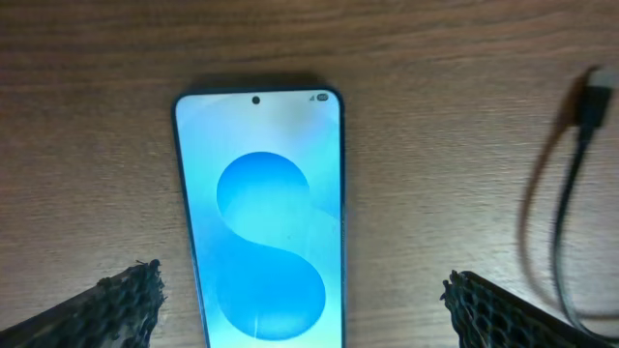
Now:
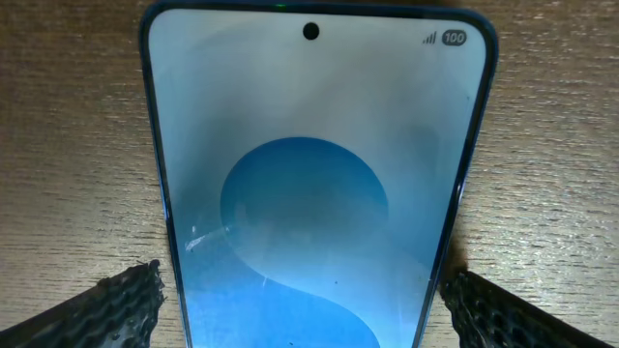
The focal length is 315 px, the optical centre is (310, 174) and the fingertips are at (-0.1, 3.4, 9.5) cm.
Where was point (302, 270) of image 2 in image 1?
[267, 233]
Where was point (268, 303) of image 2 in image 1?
[249, 259]
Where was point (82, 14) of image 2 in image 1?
[137, 101]
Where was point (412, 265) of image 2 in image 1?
[329, 220]
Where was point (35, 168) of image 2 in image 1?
[103, 189]
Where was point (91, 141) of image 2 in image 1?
[139, 169]
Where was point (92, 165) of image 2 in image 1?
[139, 184]
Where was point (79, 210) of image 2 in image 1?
[127, 214]
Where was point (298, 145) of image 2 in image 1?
[257, 159]
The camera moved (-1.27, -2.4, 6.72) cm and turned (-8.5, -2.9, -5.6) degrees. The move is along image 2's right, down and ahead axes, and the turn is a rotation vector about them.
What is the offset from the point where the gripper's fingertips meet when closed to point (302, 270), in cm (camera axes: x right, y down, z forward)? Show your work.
Same point in image 1: (267, 233)
Lens distortion: small
Without the rotation = (267, 233) rotated by (8.5, 2.9, 5.6) degrees = (281, 182)
Shift in y = 182 - 270 = -88 px
Pixels from centre = 182 - 174 = 8 px
Depth = (focal length * move down - pixels from centre * move ahead) / shift = (315 * (-2.4) - 8 * 6.72) / (-88) = (-756 - 53.76) / (-88) = -809.76 / (-88) = 9.2 cm
Right of the camera = (x - centre x) * depth / focal length = (302 - 310) * 9.2 / 315 = -0.2 cm
Down from the camera = (y - centre y) * depth / focal length = (270 - 174) * 9.2 / 315 = 2.8 cm
Offset = (right, down, depth) - fingertips = (-0.2, 2.8, 9.2) - (-0.1, 3.4, 9.5) = (-0.1, -0.6, -0.3) cm
Would the fingertips close on that exact spot? yes
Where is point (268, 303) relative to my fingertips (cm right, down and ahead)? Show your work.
Same point in image 1: (249, 259)
Lens distortion: small
Without the rotation = (249, 259) rotated by (8.5, 2.9, 5.6) degrees = (261, 205)
Shift in y = 205 - 303 = -98 px
Pixels from centre = 205 - 174 = 31 px
Depth = (focal length * move down - pixels from centre * move ahead) / shift = (315 * (-2.4) - 31 * 6.72) / (-98) = (-756 - 208.32) / (-98) = -964.32 / (-98) = 9.8 cm
Right of the camera = (x - centre x) * depth / focal length = (268 - 310) * 9.8 / 315 = -1.3 cm
Down from the camera = (y - centre y) * depth / focal length = (303 - 174) * 9.8 / 315 = 4.0 cm
Offset = (right, down, depth) - fingertips = (-1.3, 4.0, 9.8) - (-0.1, 3.4, 9.5) = (-1.2, 0.6, 0.3) cm
Would the fingertips close on that exact spot? yes
